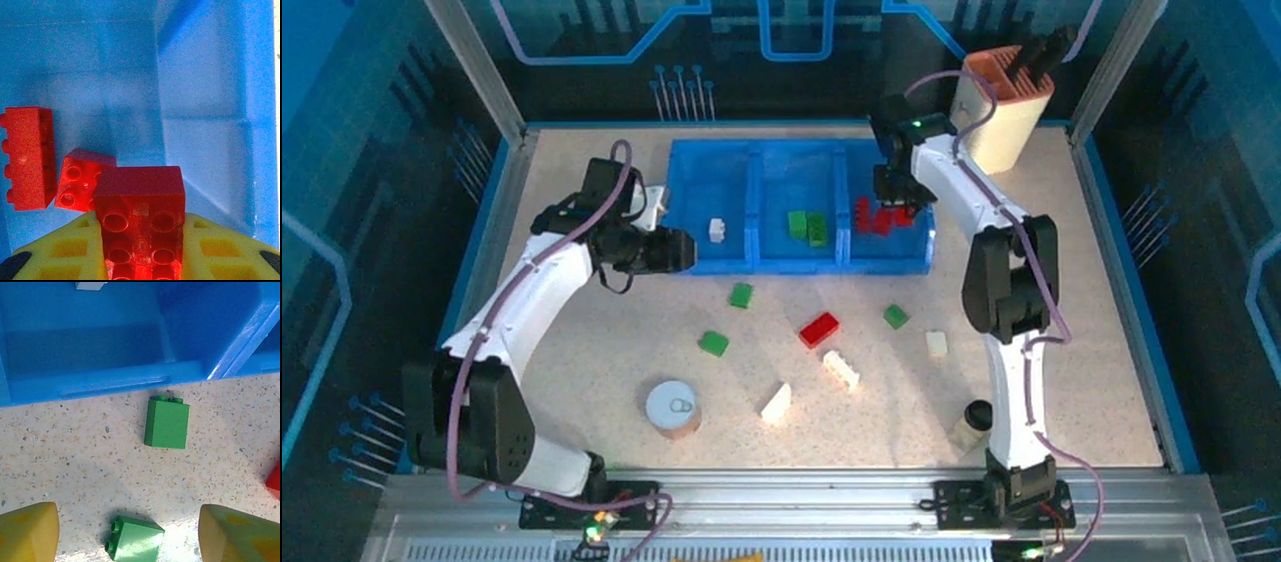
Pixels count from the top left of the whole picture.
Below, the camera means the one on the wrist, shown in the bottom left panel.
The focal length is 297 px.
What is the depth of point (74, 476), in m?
0.234
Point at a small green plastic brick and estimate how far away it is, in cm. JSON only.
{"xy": [137, 540], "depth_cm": 23.5}
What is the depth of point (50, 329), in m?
0.225
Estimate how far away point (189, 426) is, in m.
0.268
